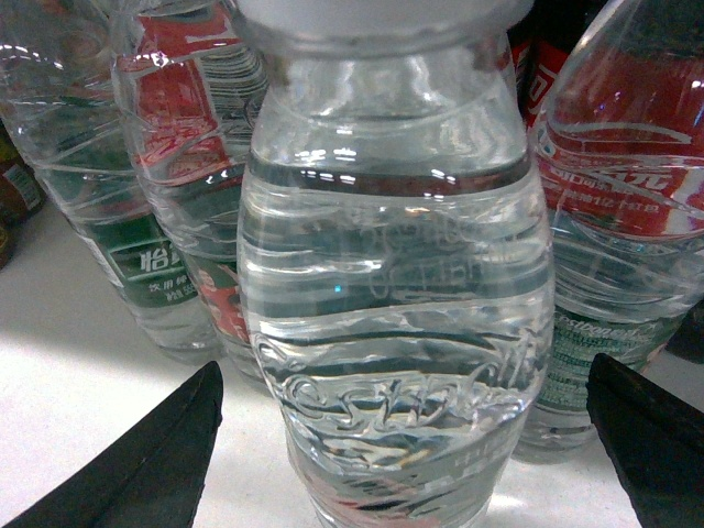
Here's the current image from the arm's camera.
- distance from camera to the green label @ 580,338?
- Approximately 13.4 centimeters
- Sideways distance, fingertips to the green label @ 580,338?
- 5.8 centimeters to the right
